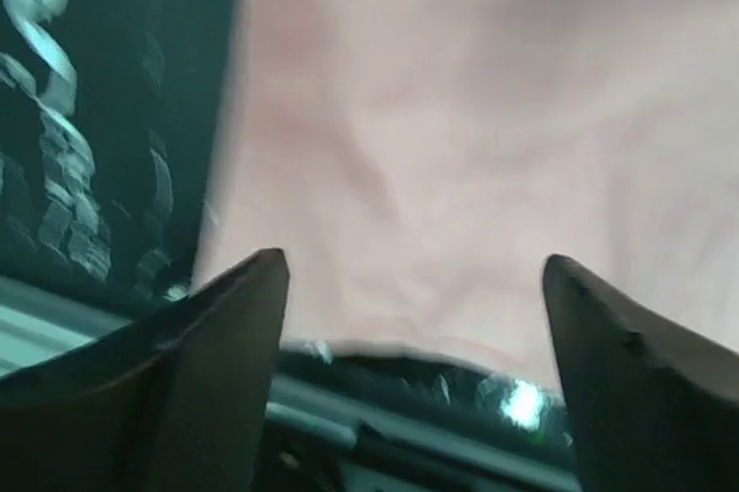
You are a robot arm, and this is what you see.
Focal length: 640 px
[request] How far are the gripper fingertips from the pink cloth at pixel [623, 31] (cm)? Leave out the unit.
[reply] 13.5
